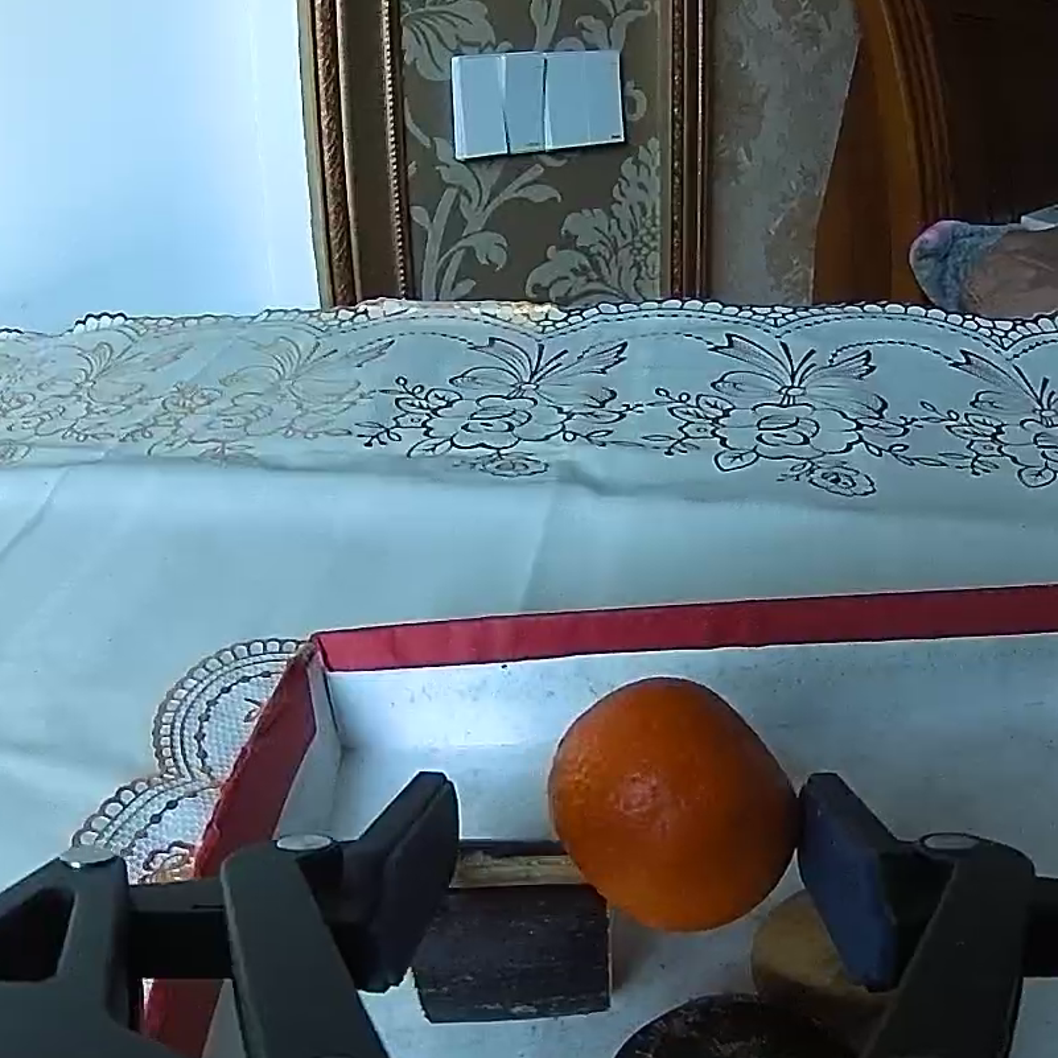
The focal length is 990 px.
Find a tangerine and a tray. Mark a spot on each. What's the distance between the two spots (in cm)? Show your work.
Tangerine: pixel (672, 807), depth ≈ 13.5 cm
Tray: pixel (1038, 717), depth ≈ 23.9 cm
Gap across the image ≈ 10.0 cm
Depth gap = 23.9 - 13.5 = 10.4 cm
Total distance = √(gap across the image² + depth gap²) = √(10.0² + 10.4²) = 14.4 cm
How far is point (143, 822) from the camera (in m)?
0.210
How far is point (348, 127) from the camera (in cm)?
69.4
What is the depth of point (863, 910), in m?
0.108
